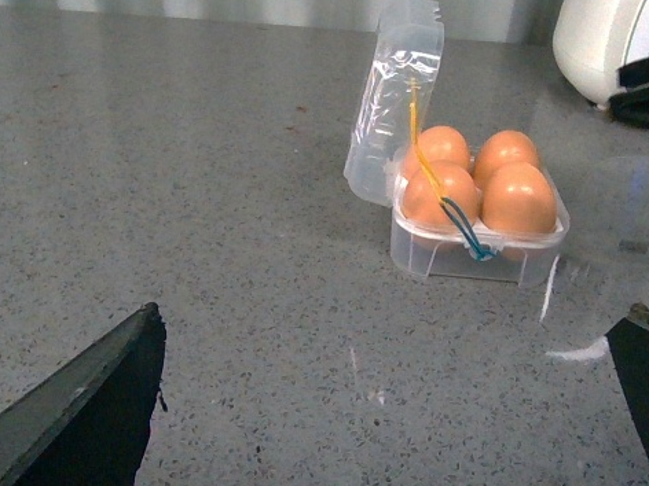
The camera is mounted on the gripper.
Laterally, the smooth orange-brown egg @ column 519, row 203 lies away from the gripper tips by 0.088 metres to the right.
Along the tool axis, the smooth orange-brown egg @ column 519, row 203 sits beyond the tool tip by 0.179 metres.
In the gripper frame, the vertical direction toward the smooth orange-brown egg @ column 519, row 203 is down.
